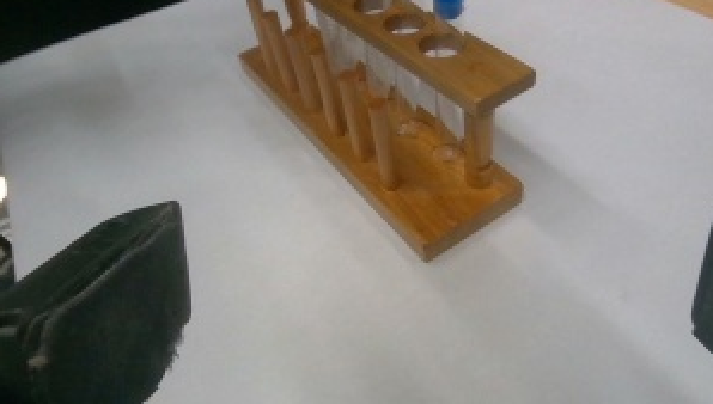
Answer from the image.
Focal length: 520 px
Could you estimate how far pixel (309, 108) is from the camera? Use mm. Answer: 343
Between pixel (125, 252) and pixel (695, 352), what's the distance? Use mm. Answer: 232
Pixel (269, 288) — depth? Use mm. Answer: 271
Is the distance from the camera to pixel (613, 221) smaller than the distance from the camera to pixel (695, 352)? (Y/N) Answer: N
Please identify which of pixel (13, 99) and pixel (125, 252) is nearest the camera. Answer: pixel (125, 252)
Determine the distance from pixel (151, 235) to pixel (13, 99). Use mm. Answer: 452
